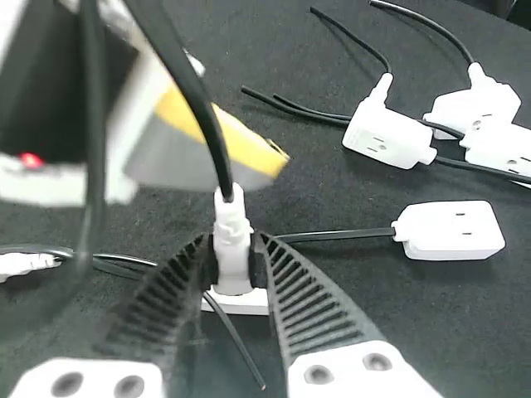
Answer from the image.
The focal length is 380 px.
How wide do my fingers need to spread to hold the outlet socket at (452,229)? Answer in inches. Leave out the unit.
1.3
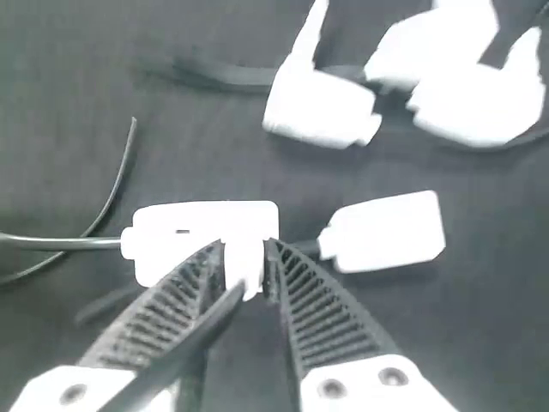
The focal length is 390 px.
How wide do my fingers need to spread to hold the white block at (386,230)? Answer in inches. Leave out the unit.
1.3
